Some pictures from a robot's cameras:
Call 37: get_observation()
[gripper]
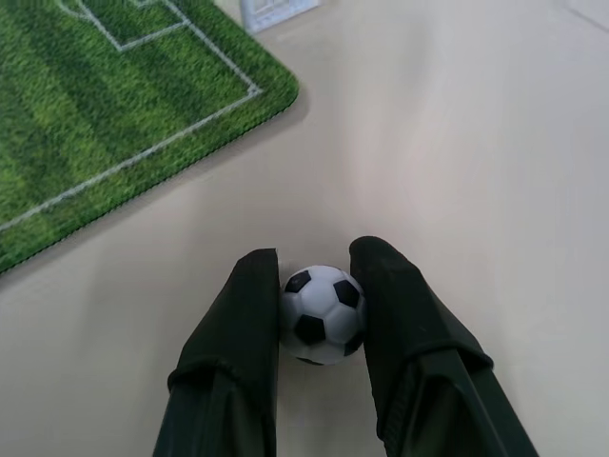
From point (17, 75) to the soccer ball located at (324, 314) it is 132 millimetres.
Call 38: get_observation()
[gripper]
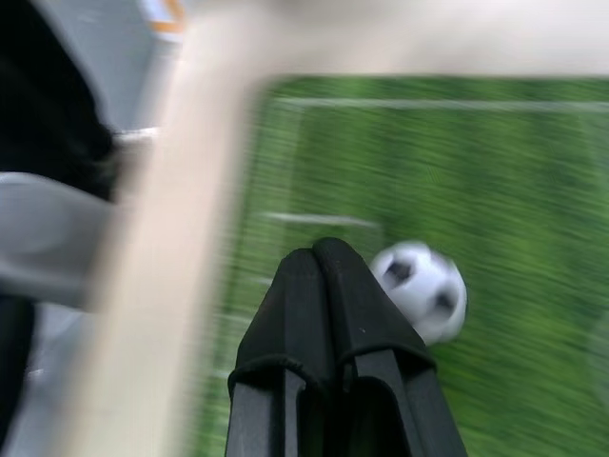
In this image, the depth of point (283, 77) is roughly 147 millimetres.
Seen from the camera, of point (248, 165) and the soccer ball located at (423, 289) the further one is point (248, 165).
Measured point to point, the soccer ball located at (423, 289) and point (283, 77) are 98 millimetres apart.
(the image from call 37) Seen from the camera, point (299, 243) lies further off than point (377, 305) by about 34 millimetres.
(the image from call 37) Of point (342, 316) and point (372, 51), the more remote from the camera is point (372, 51).
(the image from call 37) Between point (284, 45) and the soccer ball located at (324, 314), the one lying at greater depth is point (284, 45).
